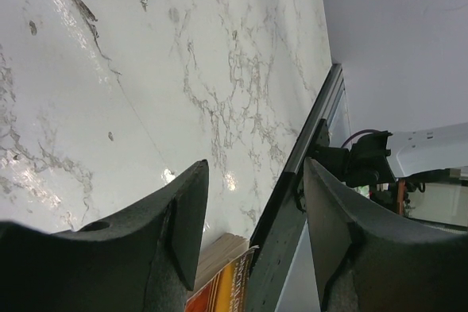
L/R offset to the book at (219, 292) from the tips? Left 35 mm.
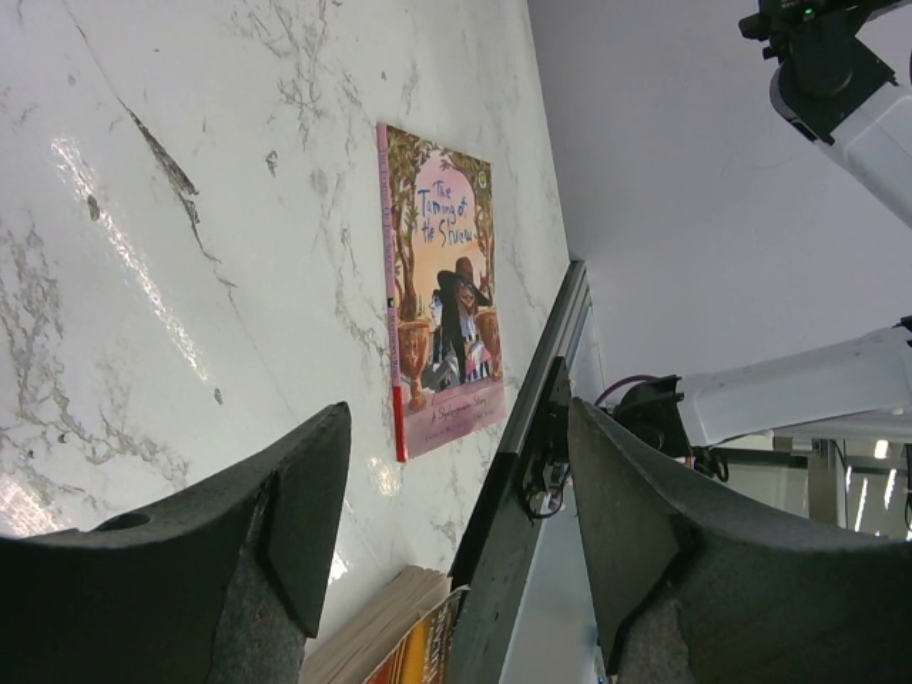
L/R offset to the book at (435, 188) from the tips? Left 17 mm.
